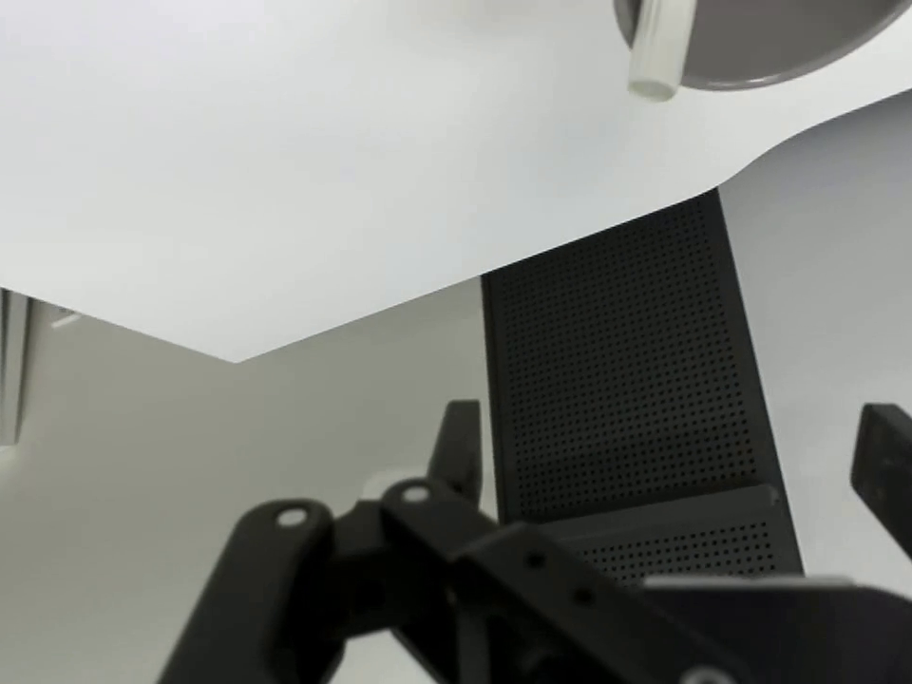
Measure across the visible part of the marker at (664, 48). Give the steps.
True size: about 1.4 cm
Edge pixels: (632, 42), (687, 53)
Size in the image = sqrt((687 - 632)^2 + (53 - 42)^2) = 56 px
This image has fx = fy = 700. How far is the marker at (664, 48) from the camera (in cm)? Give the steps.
Distance from the camera = focal length * true size / size in the image = 700 * 1.4 / 56 = 17.5 cm
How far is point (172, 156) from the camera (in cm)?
40.6
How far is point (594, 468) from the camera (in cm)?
76.3
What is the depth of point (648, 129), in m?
0.433
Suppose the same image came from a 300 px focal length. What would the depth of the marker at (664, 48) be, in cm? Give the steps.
Distance from the camera = focal length * true size / size in the image = 300 * 1.4 / 56 = 7.5 cm
